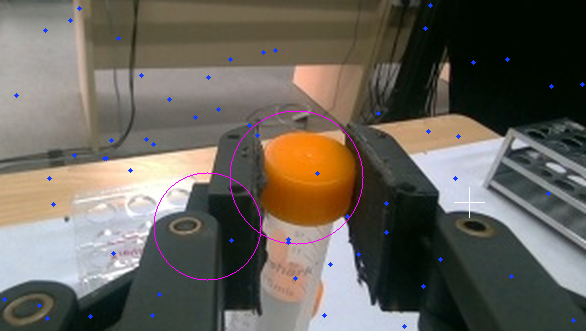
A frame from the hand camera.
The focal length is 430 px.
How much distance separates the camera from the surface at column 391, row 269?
84 millimetres
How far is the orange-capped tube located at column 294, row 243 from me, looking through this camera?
104 millimetres
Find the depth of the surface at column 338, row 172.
101 millimetres
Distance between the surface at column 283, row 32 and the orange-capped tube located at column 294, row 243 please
1589 millimetres
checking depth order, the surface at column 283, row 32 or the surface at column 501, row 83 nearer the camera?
the surface at column 501, row 83
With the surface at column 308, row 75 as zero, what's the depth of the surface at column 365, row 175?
-2215 millimetres
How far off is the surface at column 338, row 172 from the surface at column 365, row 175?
7 millimetres
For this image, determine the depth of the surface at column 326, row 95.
2194 millimetres
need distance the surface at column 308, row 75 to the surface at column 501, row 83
1139 millimetres
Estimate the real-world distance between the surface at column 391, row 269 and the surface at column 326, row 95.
2150 millimetres
